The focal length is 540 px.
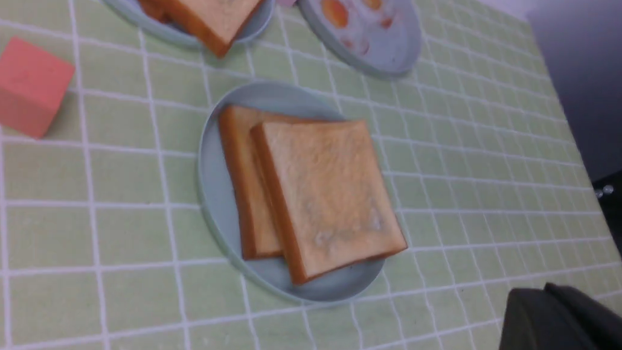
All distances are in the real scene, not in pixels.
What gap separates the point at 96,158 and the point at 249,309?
0.139 meters

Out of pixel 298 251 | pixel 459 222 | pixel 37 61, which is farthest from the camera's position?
pixel 459 222

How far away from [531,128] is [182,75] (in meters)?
0.607

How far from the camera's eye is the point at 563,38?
1038 mm

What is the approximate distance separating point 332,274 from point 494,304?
0.750ft

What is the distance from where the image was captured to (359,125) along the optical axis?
457mm

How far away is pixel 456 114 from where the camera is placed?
0.698m

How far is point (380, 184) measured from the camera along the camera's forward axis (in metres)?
0.452

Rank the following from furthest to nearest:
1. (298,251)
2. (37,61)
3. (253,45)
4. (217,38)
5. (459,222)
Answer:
(459,222) → (253,45) → (217,38) → (298,251) → (37,61)

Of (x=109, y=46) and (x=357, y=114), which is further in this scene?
(x=357, y=114)

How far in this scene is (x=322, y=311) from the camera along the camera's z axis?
41.0 centimetres

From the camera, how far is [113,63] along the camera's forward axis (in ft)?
1.279

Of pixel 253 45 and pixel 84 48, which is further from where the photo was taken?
pixel 253 45

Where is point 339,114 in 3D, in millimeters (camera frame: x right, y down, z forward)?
(26, -54, 494)

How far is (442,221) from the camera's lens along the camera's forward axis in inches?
22.46

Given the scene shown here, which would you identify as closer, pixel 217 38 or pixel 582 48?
pixel 217 38

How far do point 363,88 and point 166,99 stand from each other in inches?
9.57

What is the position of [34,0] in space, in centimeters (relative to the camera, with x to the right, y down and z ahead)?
(-18.1, -11.4, 37.1)

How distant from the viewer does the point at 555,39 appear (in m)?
1.037

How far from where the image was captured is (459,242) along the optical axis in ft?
1.881

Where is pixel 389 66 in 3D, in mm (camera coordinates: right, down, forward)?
(90, -125, 626)

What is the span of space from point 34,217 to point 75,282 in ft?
0.139

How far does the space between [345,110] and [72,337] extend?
13.14 inches
